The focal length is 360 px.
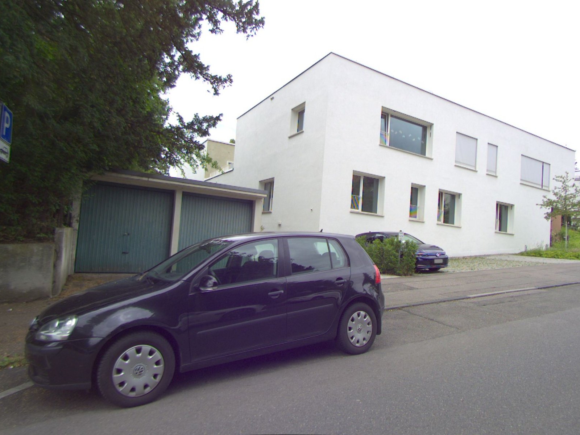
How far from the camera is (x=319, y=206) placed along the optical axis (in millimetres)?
15908

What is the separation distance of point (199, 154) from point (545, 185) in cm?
2522

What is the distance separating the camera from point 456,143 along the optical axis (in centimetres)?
2088

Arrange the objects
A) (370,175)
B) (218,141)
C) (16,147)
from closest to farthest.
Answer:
(16,147)
(370,175)
(218,141)

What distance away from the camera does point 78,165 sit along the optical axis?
8906 millimetres

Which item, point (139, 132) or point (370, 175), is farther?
point (370, 175)

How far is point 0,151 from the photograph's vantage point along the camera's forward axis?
15.3 ft

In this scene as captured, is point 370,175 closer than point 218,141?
Yes

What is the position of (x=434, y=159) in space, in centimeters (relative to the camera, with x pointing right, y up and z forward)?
(801, 307, 1977)

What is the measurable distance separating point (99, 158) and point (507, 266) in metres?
14.3

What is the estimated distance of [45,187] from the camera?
22.1 ft

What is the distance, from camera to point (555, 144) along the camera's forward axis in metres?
26.6

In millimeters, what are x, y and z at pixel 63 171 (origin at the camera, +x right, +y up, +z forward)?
(-4434, 868, 6988)

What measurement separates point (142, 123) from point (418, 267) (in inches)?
421

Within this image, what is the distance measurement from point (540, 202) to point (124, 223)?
22882mm

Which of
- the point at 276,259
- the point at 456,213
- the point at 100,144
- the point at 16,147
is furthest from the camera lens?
the point at 456,213

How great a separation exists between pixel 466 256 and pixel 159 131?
16778 mm

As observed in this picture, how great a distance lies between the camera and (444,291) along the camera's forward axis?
8.50 meters

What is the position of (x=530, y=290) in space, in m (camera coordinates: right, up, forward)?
(6.14, -1.79, 9.11)

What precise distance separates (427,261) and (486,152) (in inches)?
538

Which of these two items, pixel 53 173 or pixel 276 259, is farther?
pixel 53 173

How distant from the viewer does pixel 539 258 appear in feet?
57.5

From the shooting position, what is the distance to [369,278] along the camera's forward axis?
15.8 ft
